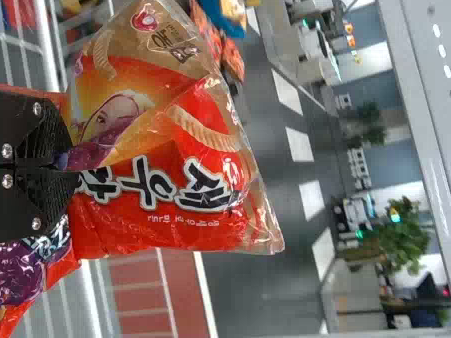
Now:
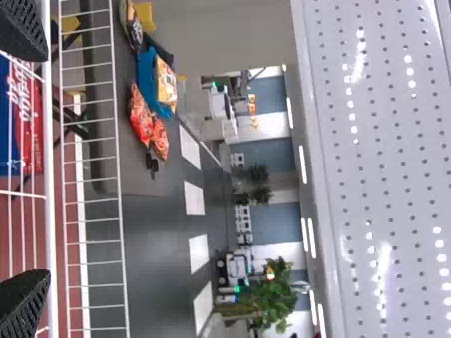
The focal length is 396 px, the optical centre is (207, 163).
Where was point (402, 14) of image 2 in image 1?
out of view
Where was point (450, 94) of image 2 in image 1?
out of view
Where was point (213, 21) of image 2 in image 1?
out of view
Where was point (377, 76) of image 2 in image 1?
out of view
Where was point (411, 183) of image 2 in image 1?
out of view
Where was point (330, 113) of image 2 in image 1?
out of view
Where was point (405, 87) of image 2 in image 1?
out of view
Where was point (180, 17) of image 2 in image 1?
out of view
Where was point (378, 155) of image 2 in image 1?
out of view
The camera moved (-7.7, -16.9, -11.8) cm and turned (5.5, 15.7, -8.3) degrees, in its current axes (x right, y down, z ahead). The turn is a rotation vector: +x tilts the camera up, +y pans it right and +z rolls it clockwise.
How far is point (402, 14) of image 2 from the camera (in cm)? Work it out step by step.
Same point in image 1: out of view, so can't triangulate
Depth by eye ≈ 48.5 cm
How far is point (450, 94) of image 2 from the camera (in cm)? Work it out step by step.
Same point in image 1: out of view, so can't triangulate
Depth by eye ≈ 46.4 cm
